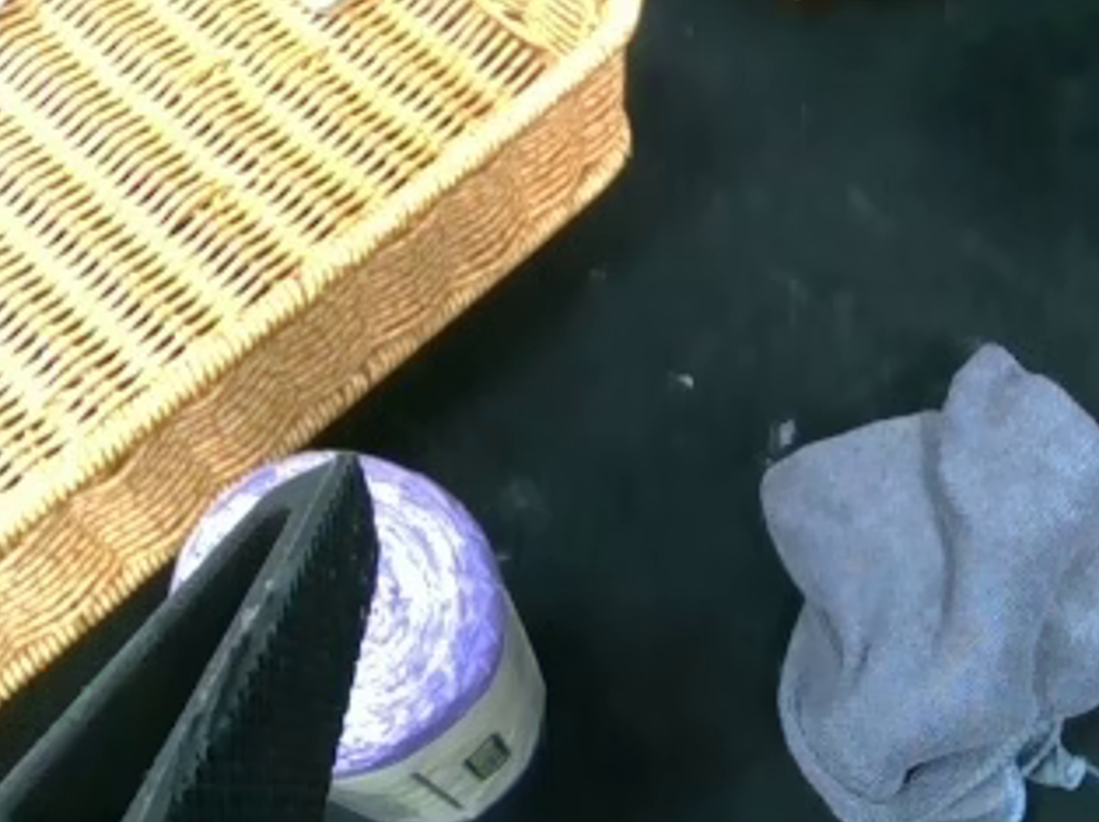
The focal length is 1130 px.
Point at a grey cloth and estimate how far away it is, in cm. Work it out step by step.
Pixel: (943, 512)
Edges: (857, 431), (1055, 785)
Size in the image = √((1055 − 857)² + (785 − 431)²) = 406 px
Actual size ≈ 11.4 cm
Distance = focal length × actual size ÷ size in the image = 1130 × 11.4 ÷ 406 = 31.7 cm
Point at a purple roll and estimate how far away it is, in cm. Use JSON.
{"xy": [446, 697], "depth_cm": 20.7}
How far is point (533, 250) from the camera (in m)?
0.363
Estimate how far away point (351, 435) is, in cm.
33.9
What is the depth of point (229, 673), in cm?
8.7
